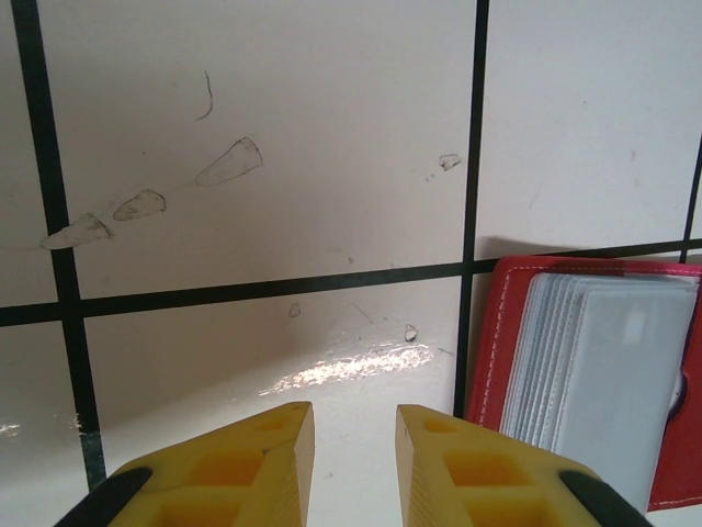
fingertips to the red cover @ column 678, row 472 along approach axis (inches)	2
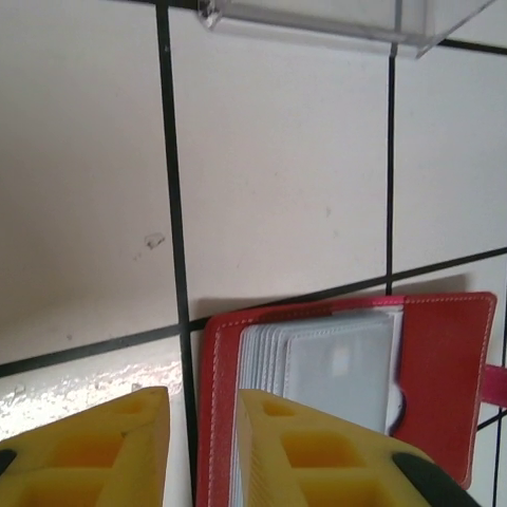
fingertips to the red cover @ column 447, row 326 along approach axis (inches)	4
